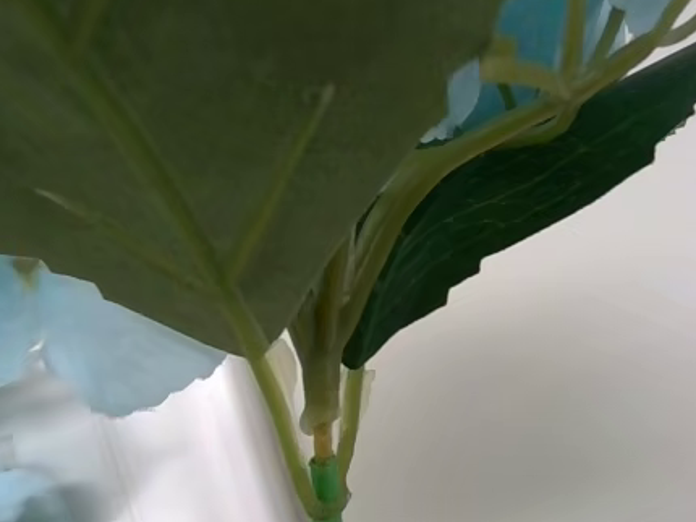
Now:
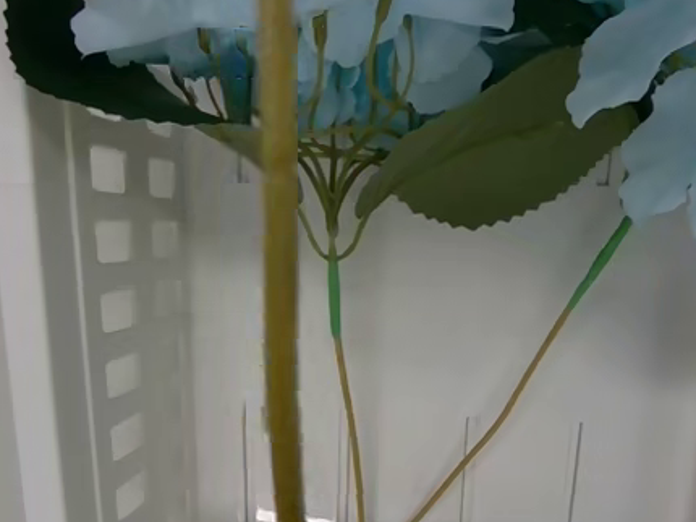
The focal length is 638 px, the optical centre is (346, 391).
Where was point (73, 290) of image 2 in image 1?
out of view
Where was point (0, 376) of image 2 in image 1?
out of view
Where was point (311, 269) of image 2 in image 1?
out of view
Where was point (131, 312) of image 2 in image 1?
out of view
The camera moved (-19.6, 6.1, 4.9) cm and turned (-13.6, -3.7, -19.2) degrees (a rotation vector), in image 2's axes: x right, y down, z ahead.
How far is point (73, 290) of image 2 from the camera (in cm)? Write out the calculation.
Same point in image 1: out of view, so can't triangulate
Estimated depth ~ 21.7 cm
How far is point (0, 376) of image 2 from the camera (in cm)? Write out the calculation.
Same point in image 1: out of view, so can't triangulate
Estimated depth ~ 32.8 cm
